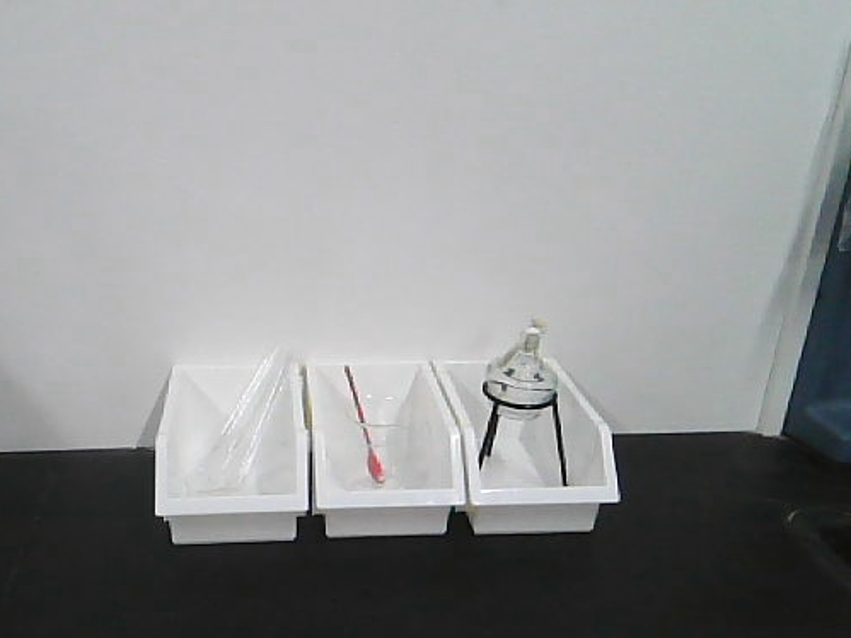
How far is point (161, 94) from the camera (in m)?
0.901
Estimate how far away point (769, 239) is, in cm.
100.9
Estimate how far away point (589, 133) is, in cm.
94.8
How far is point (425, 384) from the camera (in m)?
1.017
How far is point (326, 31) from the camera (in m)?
0.884
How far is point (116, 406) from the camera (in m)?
1.042
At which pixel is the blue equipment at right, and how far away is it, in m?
(824, 420), 1.050 m
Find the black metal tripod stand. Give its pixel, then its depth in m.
(488, 439), 1.056 m
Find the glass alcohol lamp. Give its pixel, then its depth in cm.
(522, 369), 91.6 cm
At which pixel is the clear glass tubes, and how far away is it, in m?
(239, 417), 1.027 m
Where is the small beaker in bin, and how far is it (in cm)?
(377, 444), 101.2 cm
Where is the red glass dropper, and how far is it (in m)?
(374, 461), 0.988 m
